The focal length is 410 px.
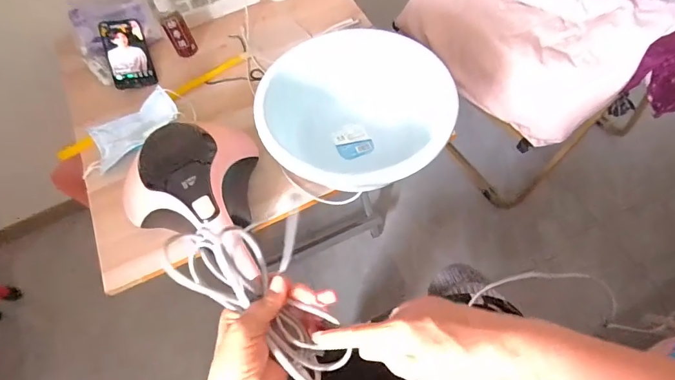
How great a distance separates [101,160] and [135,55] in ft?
0.782

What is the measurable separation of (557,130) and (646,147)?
724mm

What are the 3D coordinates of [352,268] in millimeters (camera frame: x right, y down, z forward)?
(42, 228, 1189)

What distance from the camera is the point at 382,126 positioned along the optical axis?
2.260ft

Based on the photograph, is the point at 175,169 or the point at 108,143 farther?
the point at 108,143

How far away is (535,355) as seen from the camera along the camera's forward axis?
30.1 centimetres

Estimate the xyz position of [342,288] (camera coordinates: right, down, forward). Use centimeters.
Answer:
(1.6, 28.3, 117.9)

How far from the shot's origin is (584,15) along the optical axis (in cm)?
89.5

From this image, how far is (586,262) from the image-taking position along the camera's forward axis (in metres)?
1.165

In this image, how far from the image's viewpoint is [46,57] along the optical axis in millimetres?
1377

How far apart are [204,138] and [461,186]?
0.856 meters

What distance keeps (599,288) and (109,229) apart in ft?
3.641

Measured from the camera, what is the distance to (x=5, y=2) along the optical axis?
1230 millimetres

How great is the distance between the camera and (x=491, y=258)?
43.75 inches

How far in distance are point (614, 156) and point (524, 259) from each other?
1.650 ft

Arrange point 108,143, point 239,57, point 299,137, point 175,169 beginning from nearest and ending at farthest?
point 175,169 < point 299,137 < point 108,143 < point 239,57

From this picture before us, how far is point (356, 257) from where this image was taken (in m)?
1.193

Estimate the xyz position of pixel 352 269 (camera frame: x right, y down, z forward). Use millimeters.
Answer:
(44, 231, 1189)

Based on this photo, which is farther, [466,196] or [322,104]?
[466,196]

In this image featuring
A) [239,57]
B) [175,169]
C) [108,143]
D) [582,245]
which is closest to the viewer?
[175,169]

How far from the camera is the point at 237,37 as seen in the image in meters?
0.860

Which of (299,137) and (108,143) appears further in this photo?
(108,143)

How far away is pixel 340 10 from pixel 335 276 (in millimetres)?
697
